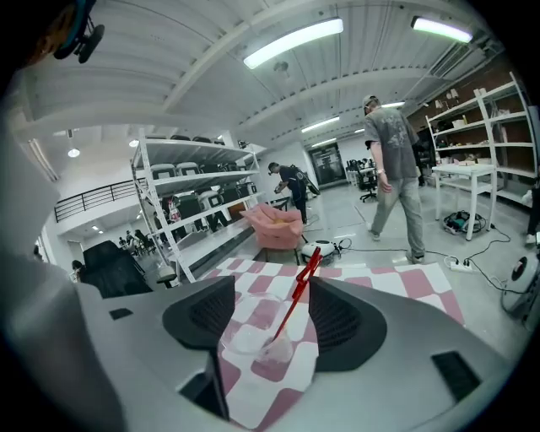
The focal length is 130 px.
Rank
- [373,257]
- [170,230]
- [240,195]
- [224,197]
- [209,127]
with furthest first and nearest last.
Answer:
[209,127], [240,195], [224,197], [373,257], [170,230]

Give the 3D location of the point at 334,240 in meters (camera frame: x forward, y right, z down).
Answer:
(1.839, 1.023, 0.411)

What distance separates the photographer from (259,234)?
1.716m

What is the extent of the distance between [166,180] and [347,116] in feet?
18.784

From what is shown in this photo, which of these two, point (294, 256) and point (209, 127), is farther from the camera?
point (209, 127)

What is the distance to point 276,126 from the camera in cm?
366.1

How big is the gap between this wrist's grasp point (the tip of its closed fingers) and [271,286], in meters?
0.297

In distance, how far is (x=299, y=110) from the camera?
2.943 m

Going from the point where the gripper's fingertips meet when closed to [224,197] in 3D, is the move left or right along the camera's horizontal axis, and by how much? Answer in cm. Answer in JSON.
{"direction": "left", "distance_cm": 64.2}

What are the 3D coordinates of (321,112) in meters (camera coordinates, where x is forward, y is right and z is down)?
(3.262, 1.665, -3.279)

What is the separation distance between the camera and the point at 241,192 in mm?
2115

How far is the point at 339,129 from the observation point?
4338 millimetres

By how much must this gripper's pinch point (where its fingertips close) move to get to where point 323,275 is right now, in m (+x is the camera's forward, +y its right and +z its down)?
(0.218, 0.162, 0.120)

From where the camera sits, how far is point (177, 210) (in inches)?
44.04

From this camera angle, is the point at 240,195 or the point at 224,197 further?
the point at 240,195

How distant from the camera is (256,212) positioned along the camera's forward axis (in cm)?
195.7

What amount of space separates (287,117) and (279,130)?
2.670 ft

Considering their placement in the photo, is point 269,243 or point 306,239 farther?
point 306,239

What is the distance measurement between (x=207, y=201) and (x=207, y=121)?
1989 mm

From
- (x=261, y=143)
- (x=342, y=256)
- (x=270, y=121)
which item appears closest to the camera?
(x=342, y=256)

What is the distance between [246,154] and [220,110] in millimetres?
1163

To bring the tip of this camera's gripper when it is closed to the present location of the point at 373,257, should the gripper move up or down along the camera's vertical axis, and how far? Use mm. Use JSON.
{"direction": "down", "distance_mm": 444}

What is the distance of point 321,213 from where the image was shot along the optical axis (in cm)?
331.7

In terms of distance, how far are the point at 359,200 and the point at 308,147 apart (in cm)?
310.3

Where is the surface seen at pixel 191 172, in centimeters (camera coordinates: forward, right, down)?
(141.8, -98.7, -53.4)

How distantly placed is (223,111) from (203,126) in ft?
1.715

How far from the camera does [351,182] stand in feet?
15.252
